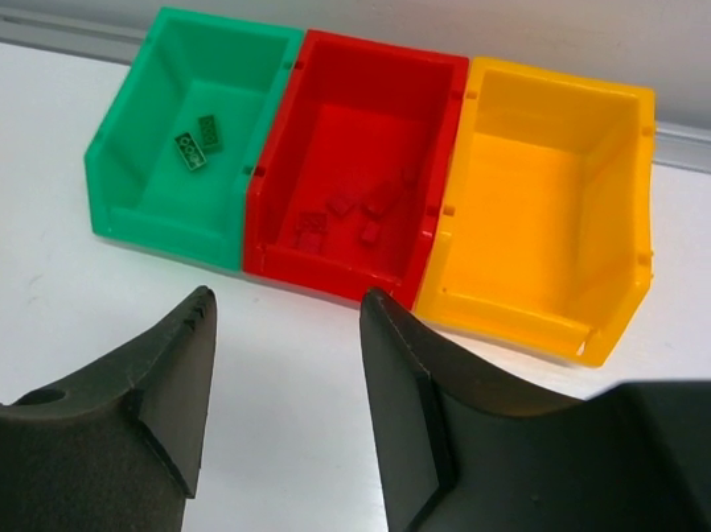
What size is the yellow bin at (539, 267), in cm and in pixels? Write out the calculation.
Physical size ≈ 18.4 cm
Opposite edges: (520, 345), (583, 77)
Size in pixels = √((583 − 520)² + (345 − 77)²) = 275 px
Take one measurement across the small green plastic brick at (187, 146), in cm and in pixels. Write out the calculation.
Physical size ≈ 3.1 cm
Opposite edges: (181, 135), (199, 167)
Size in pixels = √((199 − 181)² + (167 − 135)²) = 37 px
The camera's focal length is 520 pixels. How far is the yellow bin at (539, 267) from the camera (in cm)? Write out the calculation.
Depth = focal length × physical size / size in pixels = 520 × 18.4 / 275 = 34.8 cm
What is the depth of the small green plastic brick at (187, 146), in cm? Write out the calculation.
Depth = focal length × physical size / size in pixels = 520 × 3.1 / 37 = 43.6 cm
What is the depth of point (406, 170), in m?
0.413
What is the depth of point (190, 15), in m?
0.402
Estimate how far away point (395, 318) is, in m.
0.114
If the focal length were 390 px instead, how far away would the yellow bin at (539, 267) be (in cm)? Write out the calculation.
Depth = focal length × physical size / size in pixels = 390 × 18.4 / 275 = 26.1 cm
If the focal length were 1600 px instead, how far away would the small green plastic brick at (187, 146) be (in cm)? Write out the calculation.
Depth = focal length × physical size / size in pixels = 1600 × 3.1 / 37 = 134.1 cm
